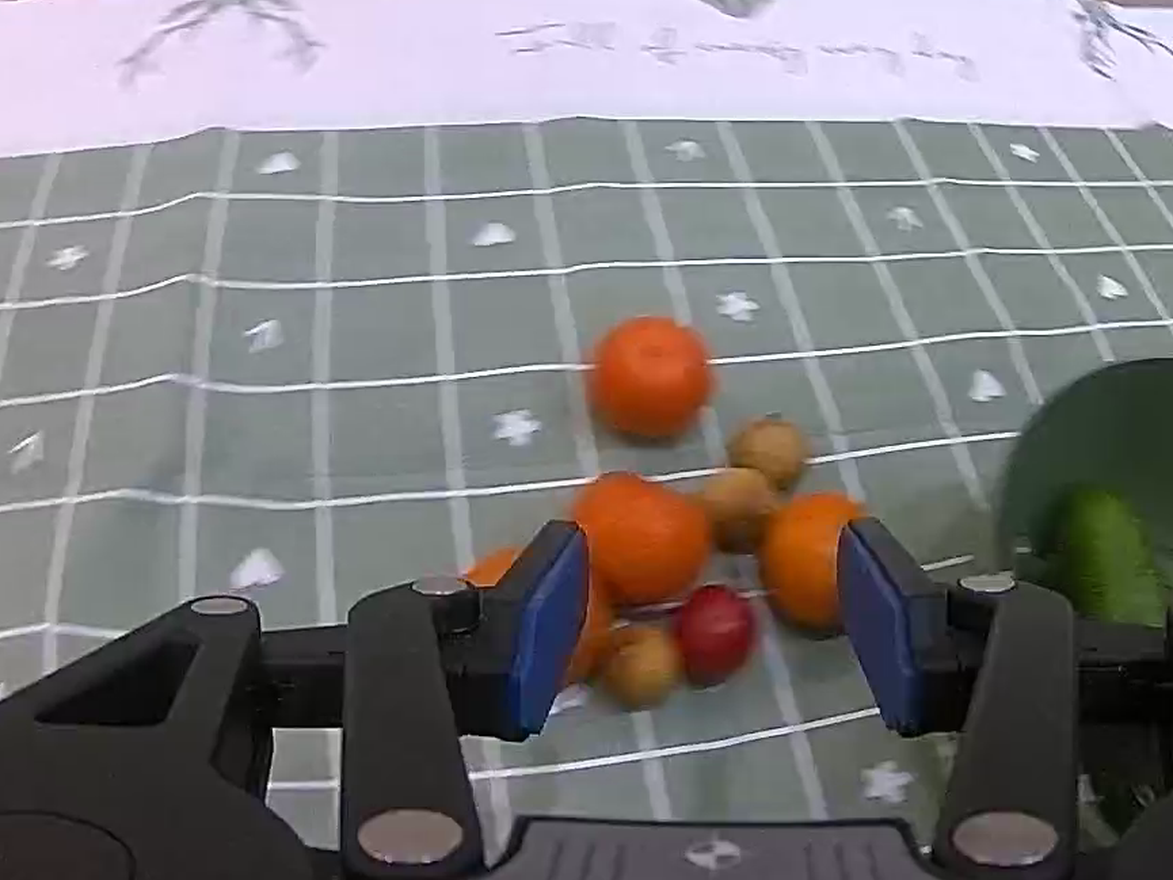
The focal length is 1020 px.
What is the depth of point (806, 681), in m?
0.307
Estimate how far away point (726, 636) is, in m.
0.293
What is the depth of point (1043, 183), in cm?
50.2
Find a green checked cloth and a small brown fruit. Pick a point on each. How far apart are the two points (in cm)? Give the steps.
Green checked cloth: pixel (25, 330), depth ≈ 33.2 cm
Small brown fruit: pixel (741, 501), depth ≈ 32.5 cm
Gap across the image ≈ 28.5 cm
Depth gap = 33.2 - 32.5 = 0.7 cm
Straight-line distance = √(gap across the image² + depth gap²) = √(28.5² + 0.7²) = 28.5 cm
